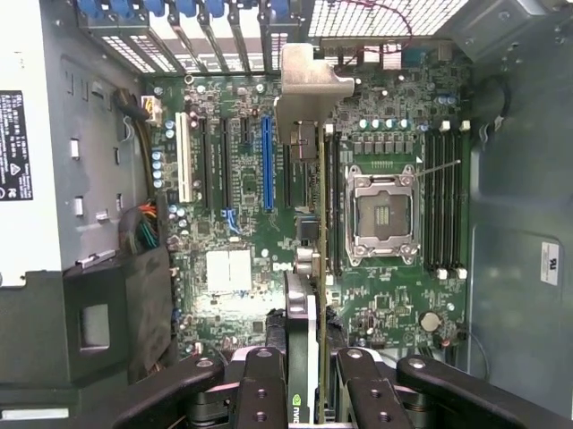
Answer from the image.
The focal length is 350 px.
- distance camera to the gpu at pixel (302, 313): 13.1 centimetres.
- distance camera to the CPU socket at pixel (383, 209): 35.9 centimetres.
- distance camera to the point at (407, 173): 35.7 centimetres.
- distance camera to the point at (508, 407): 7.9 centimetres.
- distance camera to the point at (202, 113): 34.8 centimetres.
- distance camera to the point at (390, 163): 35.7 centimetres.
